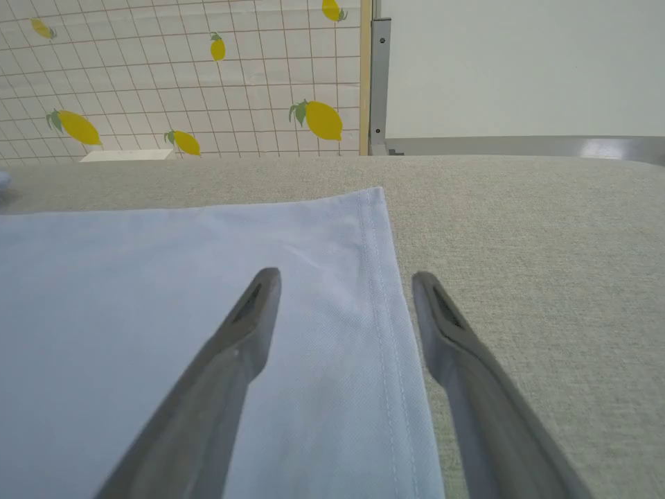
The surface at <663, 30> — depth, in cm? 76.2
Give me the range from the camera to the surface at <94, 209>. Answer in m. 0.248
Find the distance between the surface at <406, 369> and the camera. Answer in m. 0.144
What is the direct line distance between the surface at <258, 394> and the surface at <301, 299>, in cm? 5.0
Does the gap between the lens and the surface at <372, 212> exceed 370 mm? no
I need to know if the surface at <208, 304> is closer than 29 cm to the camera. yes
